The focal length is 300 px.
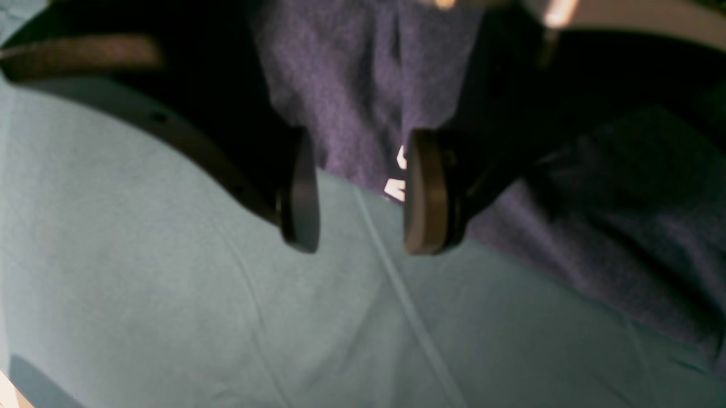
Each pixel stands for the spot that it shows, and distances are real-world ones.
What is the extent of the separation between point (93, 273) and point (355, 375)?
0.892 ft

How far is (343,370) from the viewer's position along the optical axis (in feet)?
0.875

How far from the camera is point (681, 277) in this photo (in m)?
0.186

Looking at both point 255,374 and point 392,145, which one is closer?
point 392,145

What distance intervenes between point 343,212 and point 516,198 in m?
0.122

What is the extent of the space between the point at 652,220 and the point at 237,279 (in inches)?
11.85

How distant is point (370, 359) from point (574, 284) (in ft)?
0.543

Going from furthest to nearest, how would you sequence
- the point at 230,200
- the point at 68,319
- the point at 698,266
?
the point at 68,319 → the point at 230,200 → the point at 698,266

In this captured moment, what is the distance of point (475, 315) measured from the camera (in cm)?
23.3

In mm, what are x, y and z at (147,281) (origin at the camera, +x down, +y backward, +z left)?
(73, -287, 201)

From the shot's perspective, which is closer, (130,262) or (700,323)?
(700,323)

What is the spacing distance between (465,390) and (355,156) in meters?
0.209

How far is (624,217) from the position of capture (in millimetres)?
185

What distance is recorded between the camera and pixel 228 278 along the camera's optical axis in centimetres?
27.0

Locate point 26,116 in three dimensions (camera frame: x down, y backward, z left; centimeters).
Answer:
(-8.2, -27.5, 31.4)

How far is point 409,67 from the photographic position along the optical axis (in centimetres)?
17.2

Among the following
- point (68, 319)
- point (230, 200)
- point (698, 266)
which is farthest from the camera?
point (68, 319)

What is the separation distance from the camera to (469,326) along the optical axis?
0.773 feet

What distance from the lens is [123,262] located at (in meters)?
0.288

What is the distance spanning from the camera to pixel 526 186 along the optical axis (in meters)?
0.191

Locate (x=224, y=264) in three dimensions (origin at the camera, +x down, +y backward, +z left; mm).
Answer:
(54, -267, 121)

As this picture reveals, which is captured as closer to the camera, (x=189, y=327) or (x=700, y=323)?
(x=700, y=323)

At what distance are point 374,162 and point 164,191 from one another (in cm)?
18.8
